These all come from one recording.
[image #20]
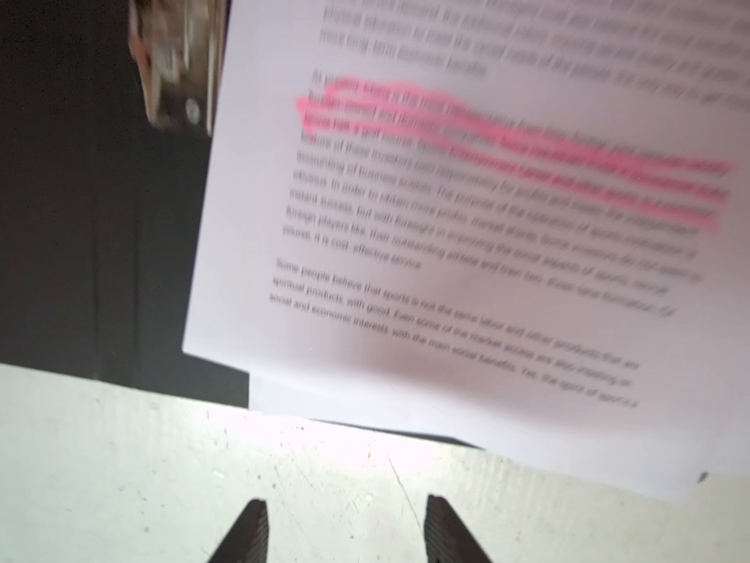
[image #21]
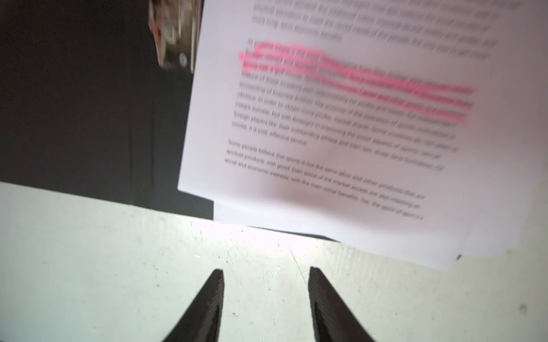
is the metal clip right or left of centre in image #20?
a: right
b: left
b
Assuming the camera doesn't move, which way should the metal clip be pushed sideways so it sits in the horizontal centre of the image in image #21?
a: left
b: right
b
